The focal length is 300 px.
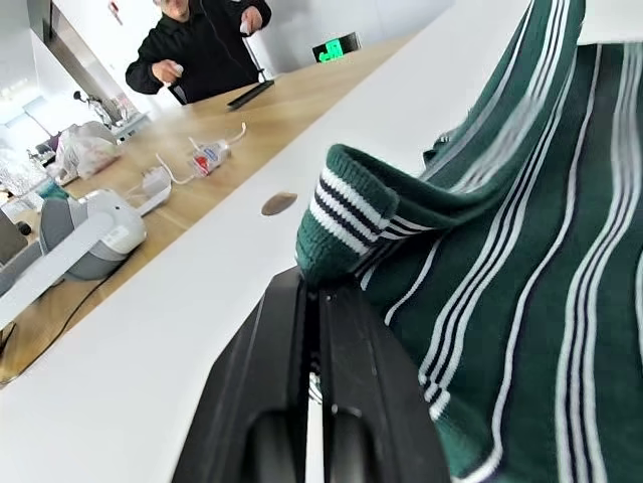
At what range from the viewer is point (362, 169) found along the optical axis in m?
0.07

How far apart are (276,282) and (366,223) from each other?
26mm

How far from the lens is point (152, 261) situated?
0.39m

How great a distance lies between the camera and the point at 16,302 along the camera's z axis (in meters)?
0.33

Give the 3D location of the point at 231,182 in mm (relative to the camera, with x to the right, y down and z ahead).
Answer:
(-147, -119, 481)

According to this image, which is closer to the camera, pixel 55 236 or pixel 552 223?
pixel 552 223

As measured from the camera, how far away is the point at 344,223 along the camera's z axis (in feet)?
0.23

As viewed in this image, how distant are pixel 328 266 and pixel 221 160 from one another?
0.56 meters

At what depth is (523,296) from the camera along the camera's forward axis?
5.78 inches

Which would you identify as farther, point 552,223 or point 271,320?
point 552,223

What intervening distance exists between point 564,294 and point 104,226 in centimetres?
46.1

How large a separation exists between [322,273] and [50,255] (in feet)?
1.35

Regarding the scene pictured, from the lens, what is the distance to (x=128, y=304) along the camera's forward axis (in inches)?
13.25

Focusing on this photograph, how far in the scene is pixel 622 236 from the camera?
0.16 meters

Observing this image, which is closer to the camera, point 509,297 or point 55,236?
point 509,297

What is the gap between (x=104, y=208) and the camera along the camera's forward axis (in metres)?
0.40

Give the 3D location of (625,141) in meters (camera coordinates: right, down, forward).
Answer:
(0.196, -0.076, 0.195)

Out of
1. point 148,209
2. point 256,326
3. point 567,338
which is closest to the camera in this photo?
point 256,326

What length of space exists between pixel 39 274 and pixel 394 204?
0.44m

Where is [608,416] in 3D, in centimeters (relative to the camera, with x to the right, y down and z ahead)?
(10.6, 5.9, 11.1)

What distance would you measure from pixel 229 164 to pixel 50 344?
36.7 centimetres

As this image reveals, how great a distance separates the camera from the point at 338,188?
0.226 ft

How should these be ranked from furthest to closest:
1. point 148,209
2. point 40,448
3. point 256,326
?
point 148,209
point 40,448
point 256,326
